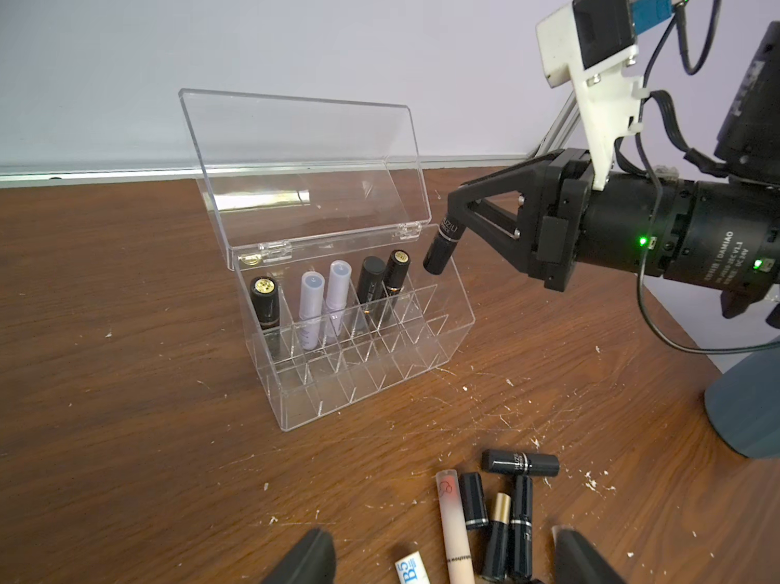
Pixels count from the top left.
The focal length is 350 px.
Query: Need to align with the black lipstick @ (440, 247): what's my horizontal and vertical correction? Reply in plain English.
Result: It needs 0.0 inches right and 0.8 inches up.
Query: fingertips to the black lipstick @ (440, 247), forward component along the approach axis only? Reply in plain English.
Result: Something like 8.9 inches.
